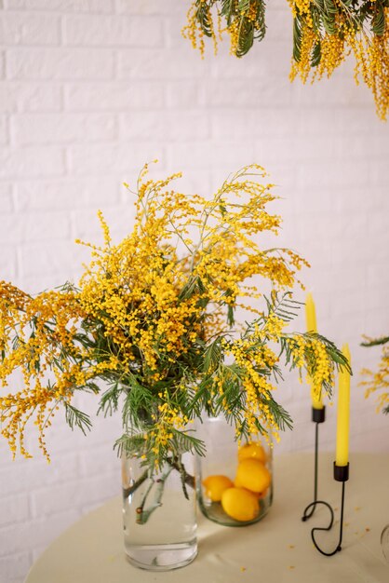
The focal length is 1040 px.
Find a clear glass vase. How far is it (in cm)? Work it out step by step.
Pixel: (159, 512)
Edge pixels: (140, 453), (162, 570)
Apparent size = sqrt((162 - 140)^2 + (570 - 453)^2) = 119 px
Physical size: about 19.1 cm
Distance from the camera = focal length * physical size / apparent size = 1040 * 19.1 / 119 = 166.9 cm
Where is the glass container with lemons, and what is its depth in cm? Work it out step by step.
Pixel: (234, 476)
Edge pixels: (221, 416), (244, 525)
Apparent size = sqrt((244 - 221)^2 + (525 - 416)^2) = 111 px
Physical size: about 19.7 cm
Distance from the camera = focal length * physical size / apparent size = 1040 * 19.7 / 111 = 184.6 cm
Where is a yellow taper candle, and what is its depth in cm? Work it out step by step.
Pixel: (343, 413)
Edge pixels: (341, 465), (346, 345)
Apparent size = sqrt((346 - 341)^2 + (465 - 345)^2) = 120 px
Physical size: about 19.4 cm
Distance from the camera = focal length * physical size / apparent size = 1040 * 19.4 / 120 = 168.1 cm
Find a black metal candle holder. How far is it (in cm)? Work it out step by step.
Pixel: (316, 420)
Edge pixels: (310, 517), (319, 409)
Apparent size = sqrt((319 - 310)^2 + (517 - 409)^2) = 108 px
Physical size: about 18.7 cm
Distance from the camera = focal length * physical size / apparent size = 1040 * 18.7 / 108 = 180.1 cm
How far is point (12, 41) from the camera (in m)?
2.074
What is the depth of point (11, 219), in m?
2.144
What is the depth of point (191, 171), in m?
2.315
